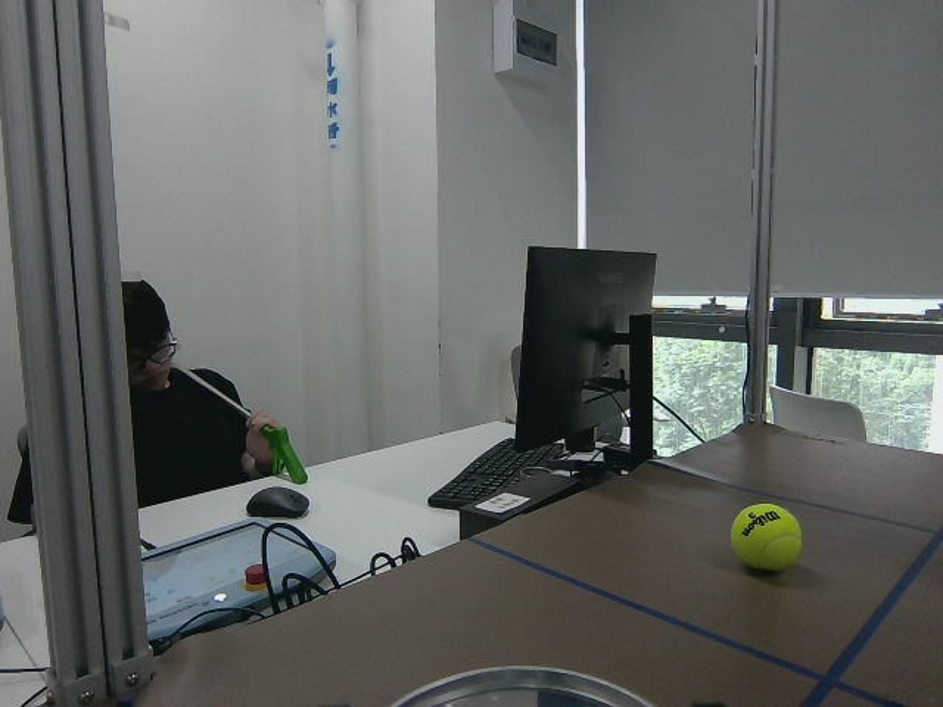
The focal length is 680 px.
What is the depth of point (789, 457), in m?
1.13
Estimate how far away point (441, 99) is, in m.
2.39
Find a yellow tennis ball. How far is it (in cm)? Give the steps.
Pixel: (763, 533)
Edge pixels: (766, 504), (766, 569)
Apparent span = 569 - 504 = 65 px
Physical span: about 6.5 cm
Depth = focal length * physical span / apparent span = 680 * 6.5 / 65 = 68.0 cm
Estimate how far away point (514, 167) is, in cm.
268.3
